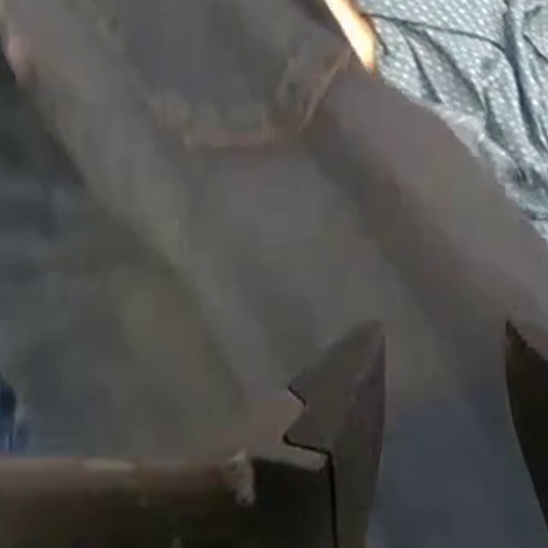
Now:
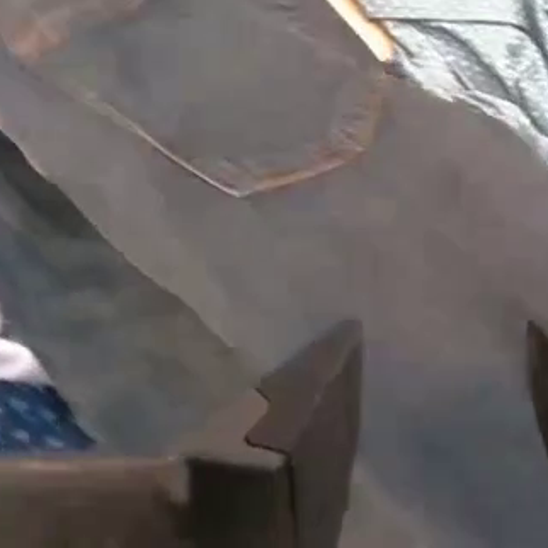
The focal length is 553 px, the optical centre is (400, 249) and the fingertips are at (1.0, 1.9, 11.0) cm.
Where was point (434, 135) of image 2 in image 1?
[388, 119]
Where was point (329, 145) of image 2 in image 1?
[278, 106]
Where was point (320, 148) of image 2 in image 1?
[270, 108]
